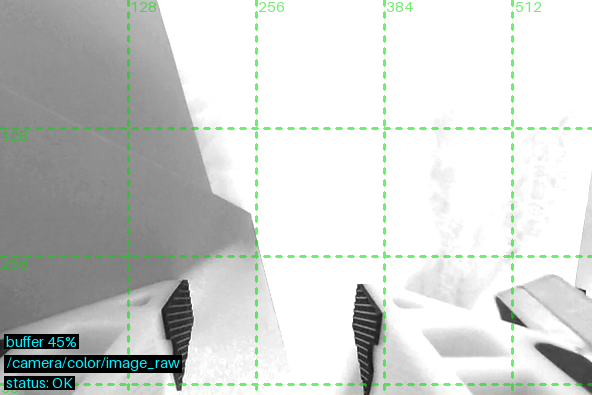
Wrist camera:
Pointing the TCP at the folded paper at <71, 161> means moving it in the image up.
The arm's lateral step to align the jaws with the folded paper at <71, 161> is 0.037 metres to the left.
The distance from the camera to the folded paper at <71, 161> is 0.073 metres.
